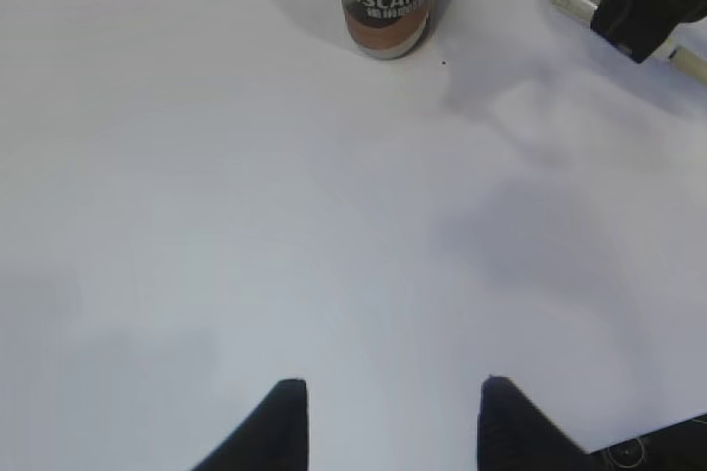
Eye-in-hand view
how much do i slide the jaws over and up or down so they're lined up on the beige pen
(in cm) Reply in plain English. You'd go 17.5 centimeters to the right and 6.5 centimeters up.
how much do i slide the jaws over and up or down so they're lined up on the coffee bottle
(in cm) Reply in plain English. You'd go 0.1 centimeters to the left and 7.9 centimeters up.
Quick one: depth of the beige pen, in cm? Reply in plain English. Estimated at 36.7 centimeters.
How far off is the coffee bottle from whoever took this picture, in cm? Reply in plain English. It's roughly 34.8 centimeters from the lens.
